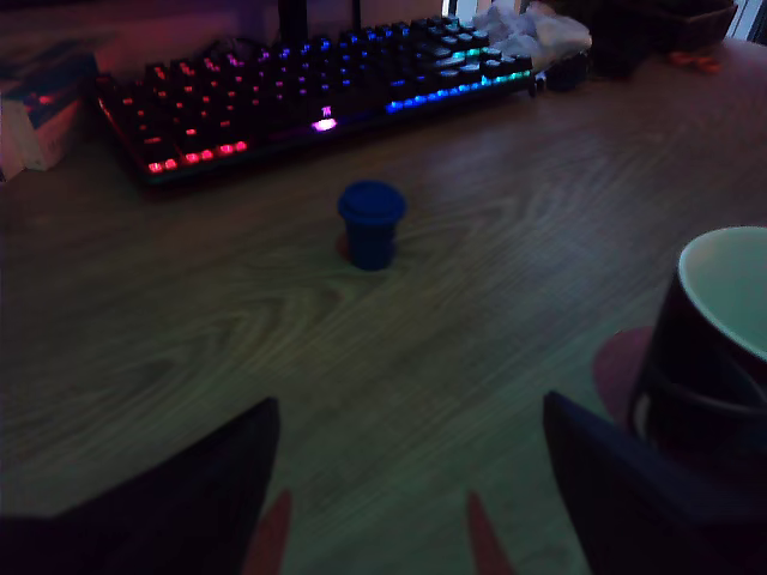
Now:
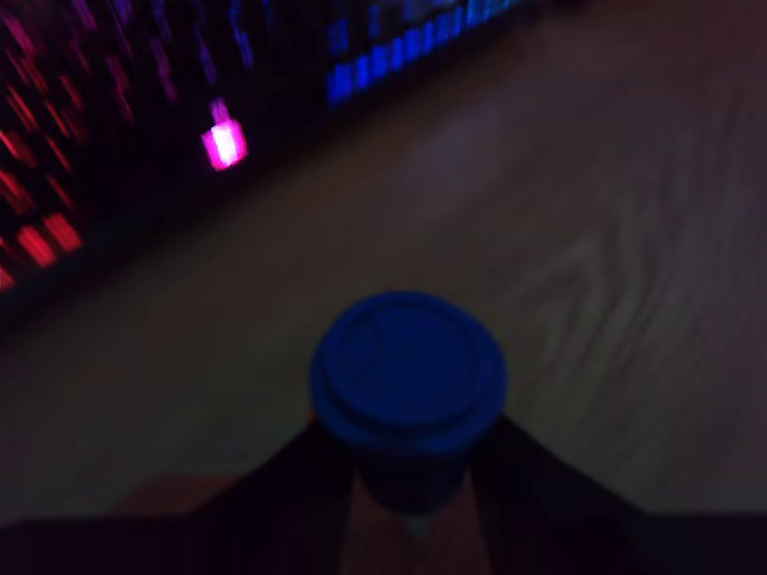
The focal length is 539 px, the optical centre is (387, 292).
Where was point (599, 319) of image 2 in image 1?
[502, 228]
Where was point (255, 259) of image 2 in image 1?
[328, 180]
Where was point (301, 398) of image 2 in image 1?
[336, 233]
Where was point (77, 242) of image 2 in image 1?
[246, 150]
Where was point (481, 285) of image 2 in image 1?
[444, 207]
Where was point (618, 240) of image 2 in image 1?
[530, 200]
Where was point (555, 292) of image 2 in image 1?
[483, 215]
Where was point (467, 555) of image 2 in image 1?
[396, 292]
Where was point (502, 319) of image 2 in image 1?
[449, 221]
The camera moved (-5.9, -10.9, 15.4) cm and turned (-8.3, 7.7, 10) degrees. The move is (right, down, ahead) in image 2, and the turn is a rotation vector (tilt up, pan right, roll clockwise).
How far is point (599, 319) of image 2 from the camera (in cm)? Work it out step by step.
In image 1: (502, 228)
Lens distortion: small
Without the rotation = (502, 228) rotated by (8.3, -7.7, -10) degrees = (411, 136)
Disparity in x = 411 - 599 = -188 px
Pixels from centre = 411 - 387 = 24 px
Depth = (focal length · move right - pixels from centre · move ahead) / disparity = (539 · (-5.9) - 24 · 15.4) / (-188) = (-3180.1 - 369.6) / (-188) = -3549.7 / (-188) = 18.9 cm
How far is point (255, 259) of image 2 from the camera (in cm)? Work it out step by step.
In image 1: (328, 180)
Lens distortion: small
Without the rotation = (328, 180) rotated by (8.3, -7.7, -10) degrees = (222, 111)
Disparity in y = 111 - 259 = -148 px
Pixels from centre = 111 - 292 = -181 px
Depth = (focal length · move down - pixels from centre · move ahead) / disparity = (539 · (-10.9) - (-181) · 15.4) / (-148) = (-5875.1 - (-2787.4)) / (-148) = -3087.7 / (-148) = 20.9 cm
